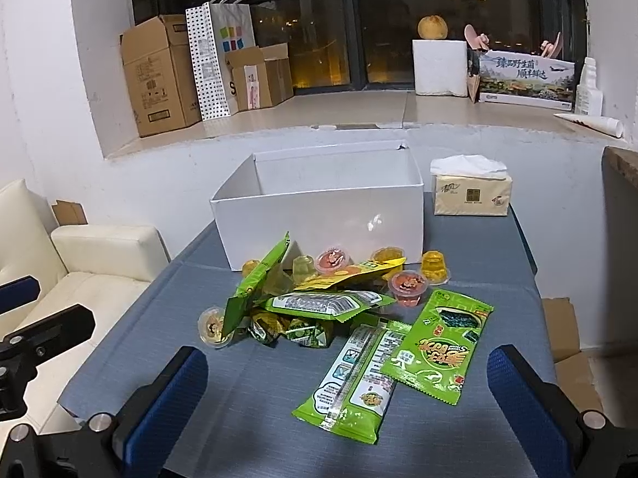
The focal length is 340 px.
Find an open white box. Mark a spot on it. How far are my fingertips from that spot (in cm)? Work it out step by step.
Where the fingertips would meet: pixel (347, 344), depth ≈ 12.9 cm
Open white box: pixel (323, 218), depth ≈ 43.4 cm
Ahead = object depth − fingertip depth = 43.4 − 12.9 = 30.5 cm
Right of the fingertips ≈ -2.8 cm
Down from the fingertips ≈ -7.9 cm
Distance = √(ahead² + right² + down²) = √(30.5² + (-2.8)² + (-7.9)²) = 31.6 cm
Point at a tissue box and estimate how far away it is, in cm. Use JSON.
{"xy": [471, 193], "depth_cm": 53.4}
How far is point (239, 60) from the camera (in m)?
0.906
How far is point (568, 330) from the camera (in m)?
0.730
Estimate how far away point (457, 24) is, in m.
0.919
